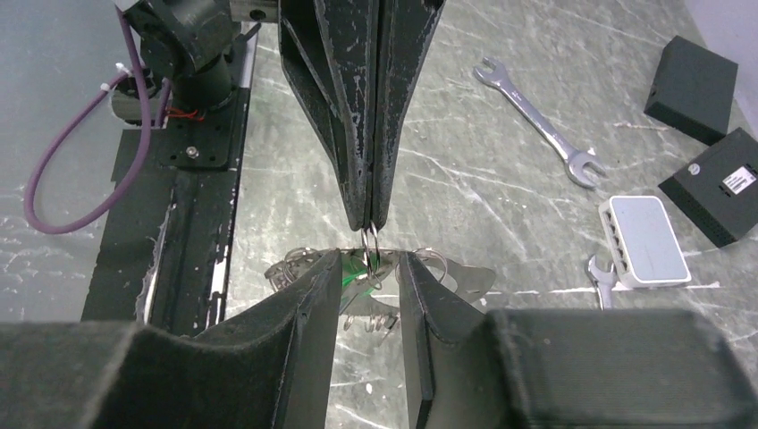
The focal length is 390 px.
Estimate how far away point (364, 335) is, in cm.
37.0
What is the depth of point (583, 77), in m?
0.557
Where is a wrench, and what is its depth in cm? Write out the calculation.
Location: (577, 158)
Opposite edges: (480, 67), (584, 168)
Size in the image = √((584 - 480)² + (168 - 67)²) = 145 px
Real size ≈ 19.2 cm
Depth = focal length × real size / size in the image = 390 × 19.2 / 145 = 51.6 cm
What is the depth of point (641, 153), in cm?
51.2
